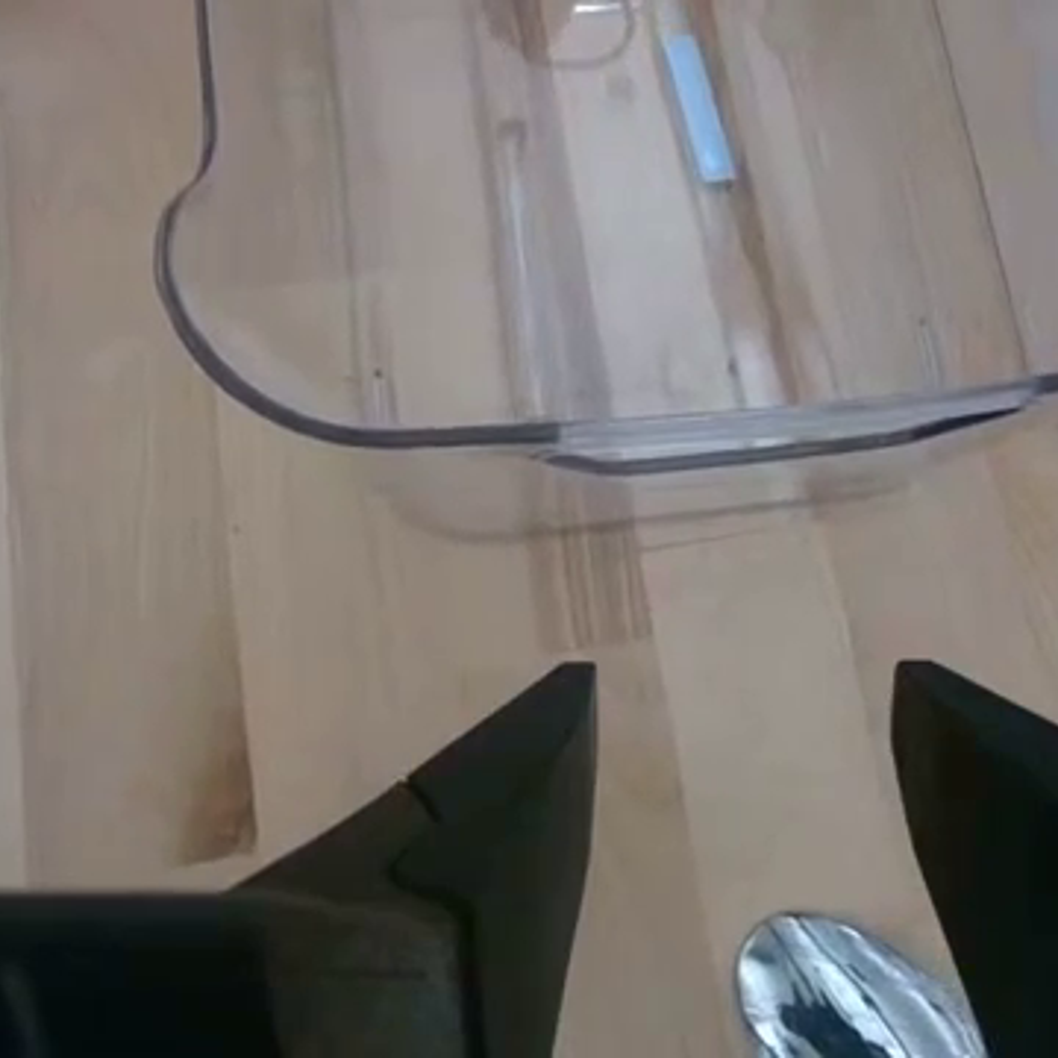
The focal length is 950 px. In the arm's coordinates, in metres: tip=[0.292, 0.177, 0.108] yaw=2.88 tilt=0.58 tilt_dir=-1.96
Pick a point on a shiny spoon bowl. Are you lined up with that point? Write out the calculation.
Shiny spoon bowl: at (839, 985)
Going straight down, the gripper lands at: (659, 716)
Offset right in the picture ≈ 0.041 m
Offset up in the picture ≈ -0.059 m
Picture right, in the arm's axes = (cos(yaw), sin(yaw)) = (cos(2.88), sin(2.88)) = (-0.966, 0.259)
Picture up, in the arm's axes = (-sin(yaw), cos(yaw)) = (-0.259, -0.966)
Move = offset right × picture right + offset up × picture up = 0.041 × (-0.966, 0.259) + (-0.059) × (-0.259, -0.966) = (-0.024, 0.068) m
Target = tip + move = (0.292, 0.177) + (-0.024, 0.068) = (0.268, 0.245) m
Length of the move = √((-0.024)² + 0.068²) = 0.072 m
Lined up (within 0.02 m)? 0.072 ≥ 0.02, so no
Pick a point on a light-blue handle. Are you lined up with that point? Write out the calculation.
Light-blue handle: at (692, 104)
Going straight down, the gripper lands at: (659, 716)
Offset right in the picture ≈ 0.008 m
Offset up in the picture ≈ 0.160 m
Picture right, in the arm's axes = (cos(yaw), sin(yaw)) = (cos(2.88), sin(2.88)) = (-0.966, 0.259)
Picture up, in the arm's axes = (-sin(yaw), cos(yaw)) = (-0.259, -0.966)
Move = offset right × picture right + offset up × picture up = 0.008 × (-0.966, 0.259) + 0.160 × (-0.259, -0.966) = (-0.049, -0.152) m
Target = tip + move = (0.292, 0.177) + (-0.049, -0.152) = (0.243, 0.025) m
Length of the move = √((-0.049)² + (-0.152)²) = 0.160 m
Lined up (within 0.02 m)? 0.160 ≥ 0.02, so no
